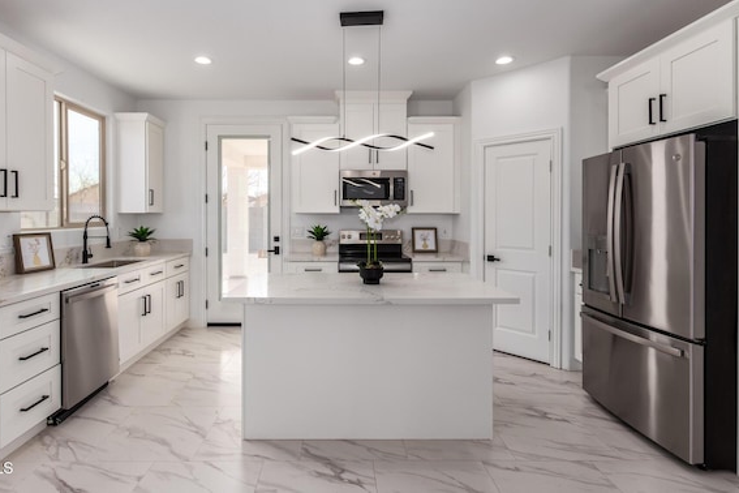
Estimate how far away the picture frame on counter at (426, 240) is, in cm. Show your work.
Opposite edges: (411, 240), (438, 240)
Actual size ≈ 30.4 cm
Size in the image = 438 - 411 = 27 px
Focal length ≈ 430 px
Depth = focal length * actual size / size in the image = 430 * 30.4 / 27 = 484.1 cm
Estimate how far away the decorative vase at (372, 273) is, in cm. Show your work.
Opposite edges: (358, 272), (384, 272)
Actual size ≈ 15.4 cm
Size in the image = 384 - 358 = 26 px
Depth = focal length * actual size / size in the image = 430 * 15.4 / 26 = 254.7 cm
